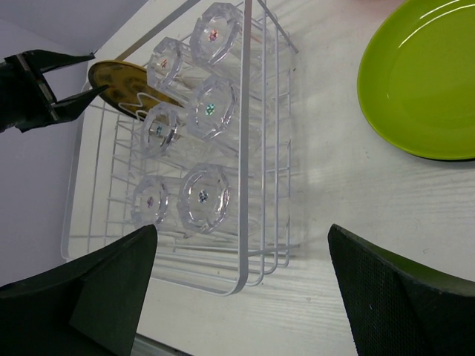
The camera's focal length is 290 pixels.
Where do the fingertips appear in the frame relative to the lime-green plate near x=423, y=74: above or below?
below
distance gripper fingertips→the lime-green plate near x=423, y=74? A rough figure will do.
217 millimetres
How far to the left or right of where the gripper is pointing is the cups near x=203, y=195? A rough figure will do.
35 millimetres left
